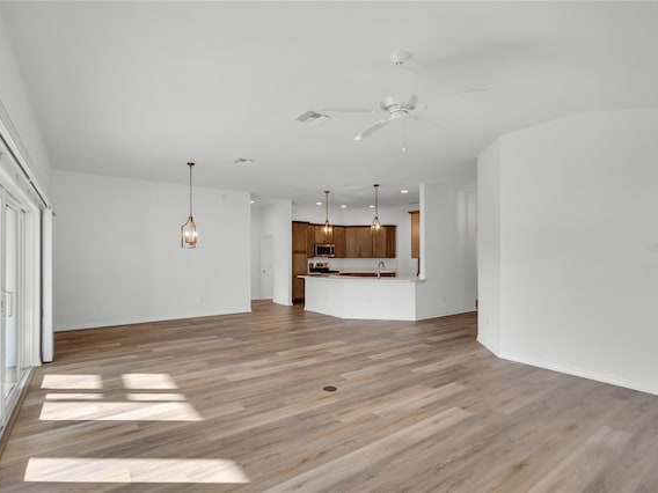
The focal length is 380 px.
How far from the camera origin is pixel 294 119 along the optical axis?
162 inches

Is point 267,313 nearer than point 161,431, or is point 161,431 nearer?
point 161,431

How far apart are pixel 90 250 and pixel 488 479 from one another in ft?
23.4

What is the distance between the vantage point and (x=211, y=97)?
3.53 m

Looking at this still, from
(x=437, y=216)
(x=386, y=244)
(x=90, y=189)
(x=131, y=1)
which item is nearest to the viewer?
(x=131, y=1)

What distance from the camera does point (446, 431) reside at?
2948mm

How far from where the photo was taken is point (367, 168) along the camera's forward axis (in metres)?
6.50

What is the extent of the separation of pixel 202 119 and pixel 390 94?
2.08 metres

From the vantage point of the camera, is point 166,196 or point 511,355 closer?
point 511,355

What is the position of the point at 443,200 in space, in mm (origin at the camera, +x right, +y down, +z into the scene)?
(2433, -981, 8130)

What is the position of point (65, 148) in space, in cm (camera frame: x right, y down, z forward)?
(-373, -139, 518)

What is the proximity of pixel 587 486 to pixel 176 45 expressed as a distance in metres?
3.91

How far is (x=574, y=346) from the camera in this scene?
4350 millimetres

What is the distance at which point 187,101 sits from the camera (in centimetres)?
360

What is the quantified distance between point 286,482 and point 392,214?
10.2m

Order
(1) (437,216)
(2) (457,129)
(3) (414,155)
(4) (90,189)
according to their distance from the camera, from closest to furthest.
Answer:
(2) (457,129)
(3) (414,155)
(4) (90,189)
(1) (437,216)

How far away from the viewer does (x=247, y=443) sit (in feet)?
8.96

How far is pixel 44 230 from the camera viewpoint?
480 cm

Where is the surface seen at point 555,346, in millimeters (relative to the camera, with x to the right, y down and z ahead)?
(2648, 1175, 4495)

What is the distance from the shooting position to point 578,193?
4.32 m

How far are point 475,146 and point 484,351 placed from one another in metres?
2.86

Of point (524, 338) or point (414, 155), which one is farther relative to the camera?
point (414, 155)

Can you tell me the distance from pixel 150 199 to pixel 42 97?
413 centimetres
